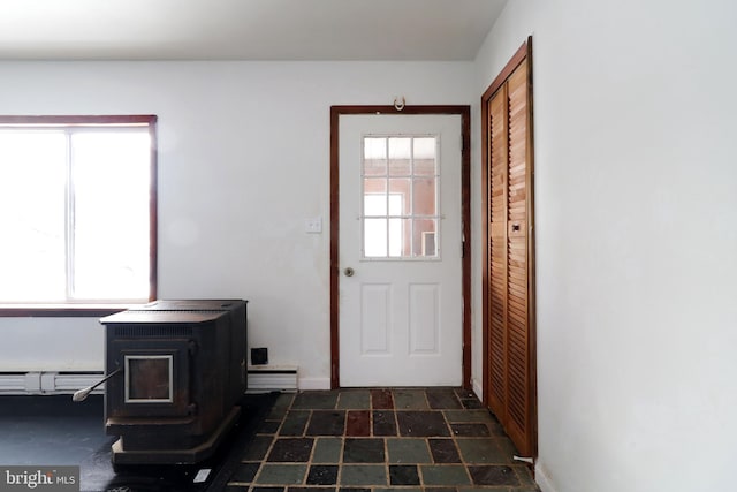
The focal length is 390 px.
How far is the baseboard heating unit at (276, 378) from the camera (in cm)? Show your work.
Endpoints: (247, 379), (299, 377)
Real span ≈ 38.5 cm
Apparent span = √((299 − 247)² + (379 − 377)²) = 52 px
Distance from the camera = focal length × real span / apparent span = 390 × 38.5 / 52 = 288.8 cm
